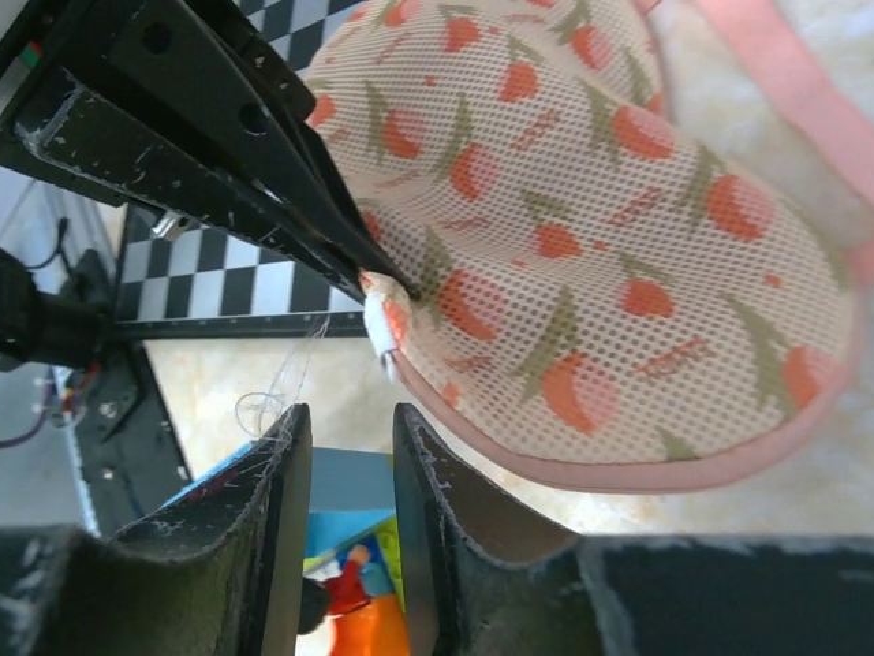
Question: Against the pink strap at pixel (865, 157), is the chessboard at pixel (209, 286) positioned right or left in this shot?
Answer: Left.

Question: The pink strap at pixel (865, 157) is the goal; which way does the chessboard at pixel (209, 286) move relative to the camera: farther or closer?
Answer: Closer.

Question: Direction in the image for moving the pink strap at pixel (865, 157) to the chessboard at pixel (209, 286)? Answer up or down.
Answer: Down.

